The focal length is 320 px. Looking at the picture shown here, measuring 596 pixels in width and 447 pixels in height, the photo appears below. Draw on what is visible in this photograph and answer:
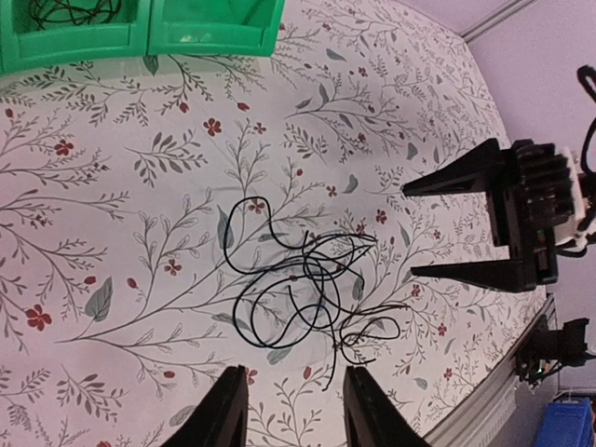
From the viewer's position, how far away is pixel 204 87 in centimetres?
26.6

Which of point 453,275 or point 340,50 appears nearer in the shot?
point 453,275

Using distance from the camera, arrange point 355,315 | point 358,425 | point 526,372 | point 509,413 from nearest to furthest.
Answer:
point 358,425
point 355,315
point 509,413
point 526,372

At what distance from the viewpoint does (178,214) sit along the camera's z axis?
0.232m

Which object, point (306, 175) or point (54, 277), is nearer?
point (54, 277)

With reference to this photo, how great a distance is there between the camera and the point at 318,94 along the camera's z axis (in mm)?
335

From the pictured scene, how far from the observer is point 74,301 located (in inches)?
7.06

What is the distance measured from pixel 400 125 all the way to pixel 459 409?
1.320ft

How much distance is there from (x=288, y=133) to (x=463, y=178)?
0.169 metres

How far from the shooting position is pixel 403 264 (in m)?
0.341

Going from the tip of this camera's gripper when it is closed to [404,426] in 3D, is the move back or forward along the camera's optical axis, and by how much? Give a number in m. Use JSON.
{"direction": "back", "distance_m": 0.034}

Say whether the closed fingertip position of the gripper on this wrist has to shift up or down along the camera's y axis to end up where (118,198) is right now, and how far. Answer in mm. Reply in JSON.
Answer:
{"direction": "up", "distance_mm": 67}

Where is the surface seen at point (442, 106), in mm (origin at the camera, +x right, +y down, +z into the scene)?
(254, -193, 482)

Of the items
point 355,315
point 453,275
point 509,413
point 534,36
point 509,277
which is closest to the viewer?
point 509,277

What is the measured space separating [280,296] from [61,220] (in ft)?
0.600

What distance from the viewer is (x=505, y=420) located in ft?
1.321

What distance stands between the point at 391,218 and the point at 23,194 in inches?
13.87

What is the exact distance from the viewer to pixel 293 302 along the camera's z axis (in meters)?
0.264

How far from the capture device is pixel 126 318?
0.640 ft

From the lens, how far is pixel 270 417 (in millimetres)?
228

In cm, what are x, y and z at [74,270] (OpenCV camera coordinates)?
(-15.4, 3.6, 18.4)

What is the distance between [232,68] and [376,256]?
0.241 metres

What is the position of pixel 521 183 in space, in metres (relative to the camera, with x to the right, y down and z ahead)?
(0.151, -0.024, 0.175)

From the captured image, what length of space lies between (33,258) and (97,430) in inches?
5.14

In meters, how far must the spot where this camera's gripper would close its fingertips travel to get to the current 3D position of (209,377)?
0.152

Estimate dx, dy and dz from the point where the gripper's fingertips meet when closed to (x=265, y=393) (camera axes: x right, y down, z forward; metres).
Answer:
(-0.024, 0.090, 0.138)

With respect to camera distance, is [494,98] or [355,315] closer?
[355,315]
